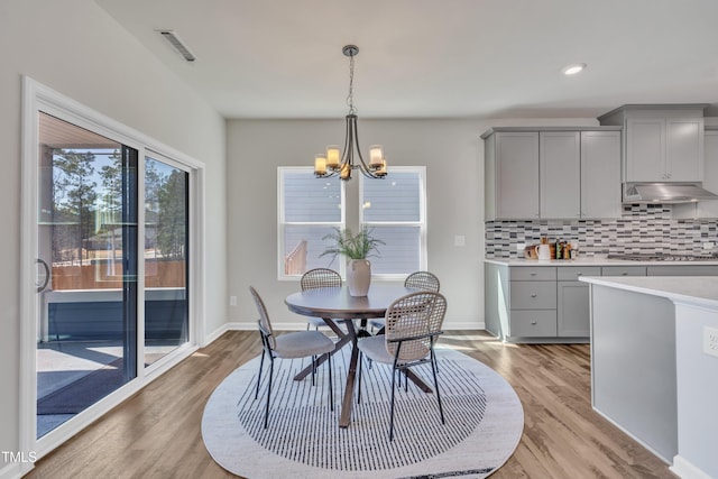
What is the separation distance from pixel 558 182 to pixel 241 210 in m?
3.93

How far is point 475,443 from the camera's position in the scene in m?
1.92

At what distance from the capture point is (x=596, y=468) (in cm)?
173

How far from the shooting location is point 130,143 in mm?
2562

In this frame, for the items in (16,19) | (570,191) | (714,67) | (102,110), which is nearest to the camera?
(16,19)

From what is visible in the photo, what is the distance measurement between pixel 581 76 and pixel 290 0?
2782 mm

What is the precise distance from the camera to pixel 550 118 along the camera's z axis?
4.34m

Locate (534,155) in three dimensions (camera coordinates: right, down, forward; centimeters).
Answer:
(210, -101, 402)

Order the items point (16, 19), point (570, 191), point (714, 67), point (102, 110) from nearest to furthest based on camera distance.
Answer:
1. point (16, 19)
2. point (102, 110)
3. point (714, 67)
4. point (570, 191)

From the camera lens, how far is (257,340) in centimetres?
387

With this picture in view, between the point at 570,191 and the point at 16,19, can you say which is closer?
the point at 16,19

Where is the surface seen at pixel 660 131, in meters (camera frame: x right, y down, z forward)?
(3.52, -1.26, 3.93)

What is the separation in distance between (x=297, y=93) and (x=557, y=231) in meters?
3.58

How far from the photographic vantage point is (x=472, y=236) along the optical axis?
14.3ft

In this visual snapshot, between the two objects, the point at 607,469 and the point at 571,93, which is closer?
the point at 607,469

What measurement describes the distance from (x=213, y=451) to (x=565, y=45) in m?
3.73

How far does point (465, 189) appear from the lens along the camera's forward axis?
436 cm

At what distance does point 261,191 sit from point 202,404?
265cm

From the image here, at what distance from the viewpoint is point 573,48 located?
270 centimetres

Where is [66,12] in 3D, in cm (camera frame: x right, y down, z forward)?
(-171, -133, 197)

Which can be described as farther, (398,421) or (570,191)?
(570,191)

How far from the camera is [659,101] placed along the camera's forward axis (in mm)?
3793

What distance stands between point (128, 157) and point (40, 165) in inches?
29.1
